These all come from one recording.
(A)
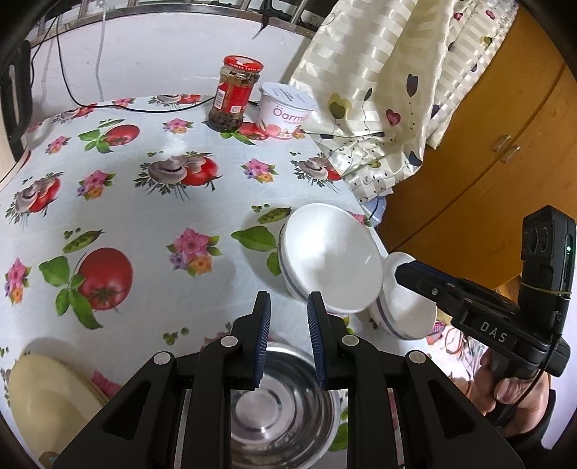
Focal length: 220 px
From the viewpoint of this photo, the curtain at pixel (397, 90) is 448 mm away.
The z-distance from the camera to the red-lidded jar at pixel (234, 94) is 288 mm.
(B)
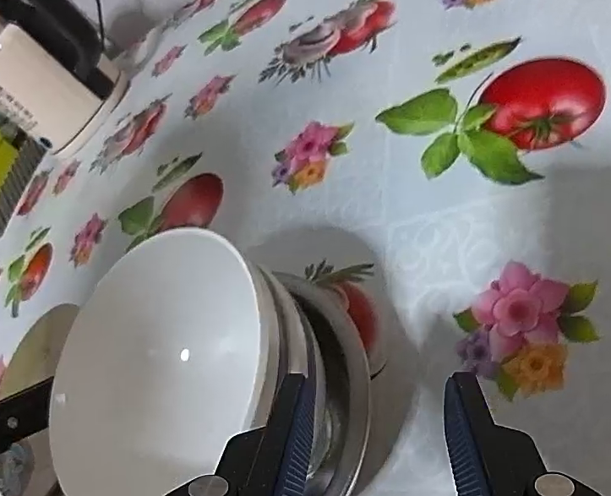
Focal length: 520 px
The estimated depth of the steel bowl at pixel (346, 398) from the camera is 172 mm.
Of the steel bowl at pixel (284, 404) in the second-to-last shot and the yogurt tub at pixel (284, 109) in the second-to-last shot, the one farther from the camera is the yogurt tub.
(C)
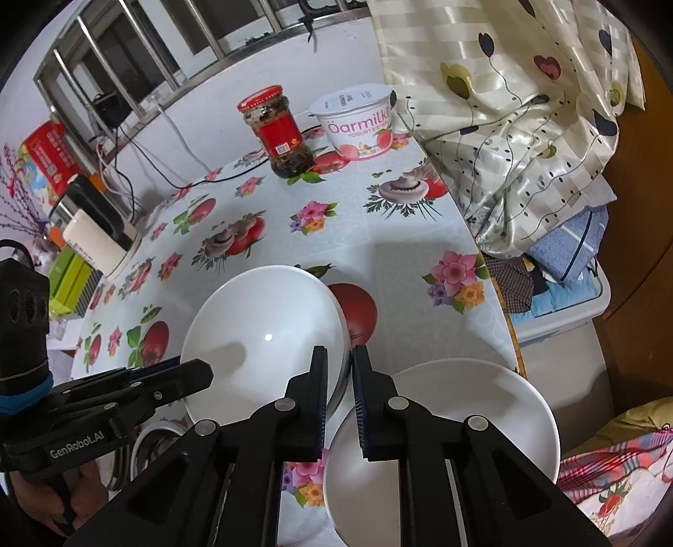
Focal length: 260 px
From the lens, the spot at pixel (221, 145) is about 545 mm away.
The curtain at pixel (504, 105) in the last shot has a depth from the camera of 266 mm.
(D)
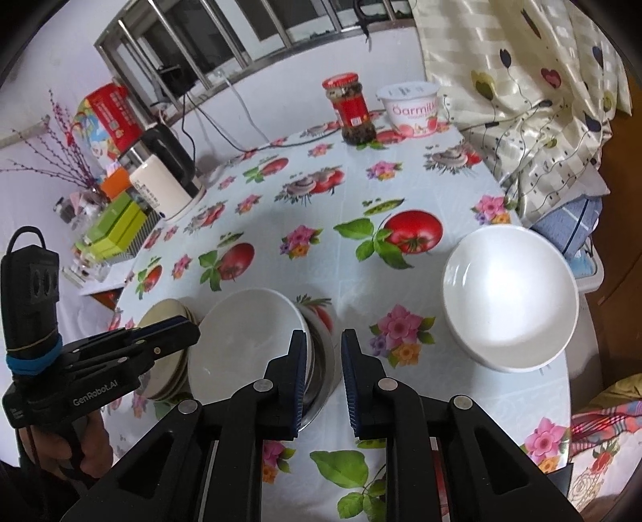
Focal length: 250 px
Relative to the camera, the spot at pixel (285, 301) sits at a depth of 178 mm.
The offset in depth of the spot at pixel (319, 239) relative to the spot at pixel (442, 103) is -121 mm.
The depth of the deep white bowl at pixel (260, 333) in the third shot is 175 mm.
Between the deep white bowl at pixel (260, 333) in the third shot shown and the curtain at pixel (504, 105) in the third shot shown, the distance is 457 mm.
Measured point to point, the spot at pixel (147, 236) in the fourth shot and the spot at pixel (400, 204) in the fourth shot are 689 mm apart.
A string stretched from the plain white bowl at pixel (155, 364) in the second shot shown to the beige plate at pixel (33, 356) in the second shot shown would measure 215 mm.
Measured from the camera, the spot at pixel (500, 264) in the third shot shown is 447 mm away.
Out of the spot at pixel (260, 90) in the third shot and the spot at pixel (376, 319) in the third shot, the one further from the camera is the spot at pixel (260, 90) in the third shot.
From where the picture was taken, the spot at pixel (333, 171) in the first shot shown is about 393 mm away.
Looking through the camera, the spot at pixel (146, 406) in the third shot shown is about 96 mm away.
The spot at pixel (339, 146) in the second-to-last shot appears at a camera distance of 318 mm.
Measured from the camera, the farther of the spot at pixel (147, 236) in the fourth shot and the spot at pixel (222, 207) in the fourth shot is the spot at pixel (147, 236) in the fourth shot.
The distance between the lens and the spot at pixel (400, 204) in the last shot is 291 mm.
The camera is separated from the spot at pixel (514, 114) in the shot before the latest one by 266 mm.
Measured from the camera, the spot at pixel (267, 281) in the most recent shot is 300 mm away.
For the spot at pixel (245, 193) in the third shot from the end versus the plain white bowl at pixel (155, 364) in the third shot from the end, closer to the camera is the plain white bowl at pixel (155, 364) in the third shot from the end.
